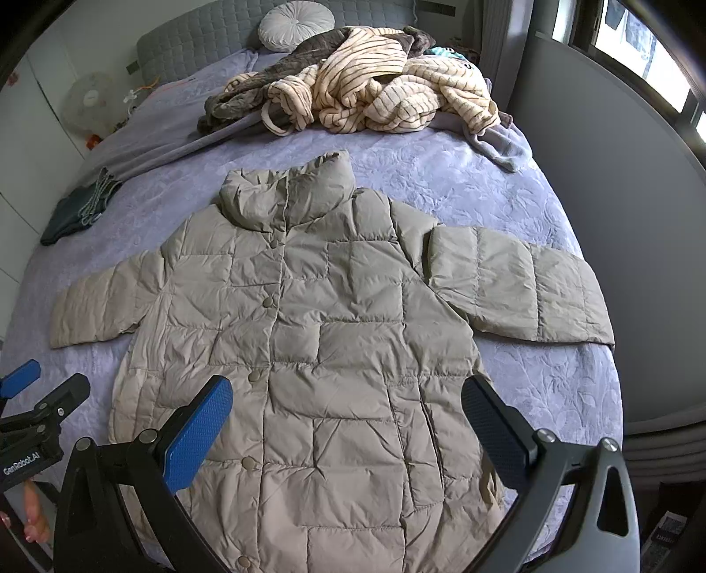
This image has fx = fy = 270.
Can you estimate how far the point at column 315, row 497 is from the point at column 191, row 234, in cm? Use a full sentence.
The distance separating the point at column 191, row 234 and the point at column 315, row 497 is roughly 42.9 centimetres.

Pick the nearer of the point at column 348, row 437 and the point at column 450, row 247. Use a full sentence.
In the depth comparison of the point at column 348, row 437 and the point at column 450, row 247, the closer one is the point at column 348, row 437.

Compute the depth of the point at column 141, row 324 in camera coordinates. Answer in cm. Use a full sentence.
The range from the camera to the point at column 141, row 324 is 35.5 centimetres.

